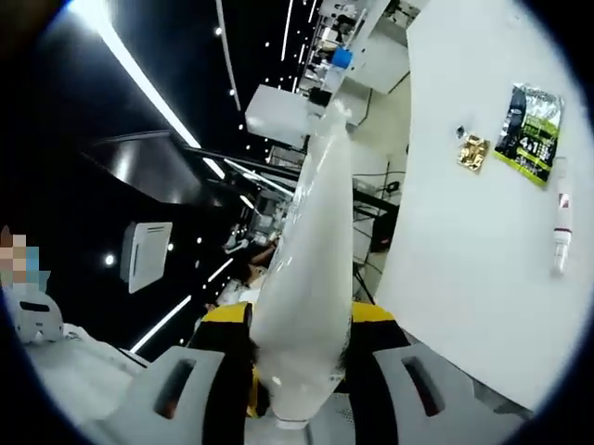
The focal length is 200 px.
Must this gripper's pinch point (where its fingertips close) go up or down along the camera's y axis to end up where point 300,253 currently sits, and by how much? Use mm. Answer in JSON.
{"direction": "up", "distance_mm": 42}

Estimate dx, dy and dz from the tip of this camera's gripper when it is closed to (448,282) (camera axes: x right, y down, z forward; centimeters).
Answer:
(21.8, 4.2, 9.5)

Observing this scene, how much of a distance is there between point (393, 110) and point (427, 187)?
7.920ft

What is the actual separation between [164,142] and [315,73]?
569.4 cm

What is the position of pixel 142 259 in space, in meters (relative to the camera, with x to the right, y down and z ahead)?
(-1.992, 0.516, 1.883)

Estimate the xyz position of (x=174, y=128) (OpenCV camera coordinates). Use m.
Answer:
(-1.531, -1.124, 1.892)

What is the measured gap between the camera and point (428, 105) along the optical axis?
36.3cm

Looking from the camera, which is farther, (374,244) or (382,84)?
(382,84)

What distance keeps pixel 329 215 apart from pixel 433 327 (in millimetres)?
293

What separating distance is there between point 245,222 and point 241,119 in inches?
102.47

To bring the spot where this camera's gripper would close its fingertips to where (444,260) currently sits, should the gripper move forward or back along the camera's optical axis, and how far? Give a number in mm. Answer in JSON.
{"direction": "forward", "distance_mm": 120}

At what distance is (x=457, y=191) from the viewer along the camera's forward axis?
9.94 inches

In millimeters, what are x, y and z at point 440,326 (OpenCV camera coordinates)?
(211, 161, 201)

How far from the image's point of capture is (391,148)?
1.993 metres

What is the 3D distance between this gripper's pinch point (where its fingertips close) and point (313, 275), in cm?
6.8

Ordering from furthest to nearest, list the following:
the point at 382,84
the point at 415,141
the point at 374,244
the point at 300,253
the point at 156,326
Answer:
the point at 156,326, the point at 382,84, the point at 374,244, the point at 415,141, the point at 300,253

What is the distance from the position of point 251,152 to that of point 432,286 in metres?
5.580

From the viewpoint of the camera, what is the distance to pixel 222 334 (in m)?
0.069

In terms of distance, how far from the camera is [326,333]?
68 mm

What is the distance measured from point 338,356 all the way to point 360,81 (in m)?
3.156

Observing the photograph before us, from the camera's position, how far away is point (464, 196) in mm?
233

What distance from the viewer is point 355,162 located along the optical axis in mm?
1898

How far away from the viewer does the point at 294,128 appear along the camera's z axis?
425.9 centimetres

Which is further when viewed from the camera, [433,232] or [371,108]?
[371,108]

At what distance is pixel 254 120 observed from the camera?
4338 mm

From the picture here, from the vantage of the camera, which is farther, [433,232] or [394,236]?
[394,236]

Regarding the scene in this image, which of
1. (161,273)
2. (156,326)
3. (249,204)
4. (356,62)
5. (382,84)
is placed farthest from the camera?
(249,204)
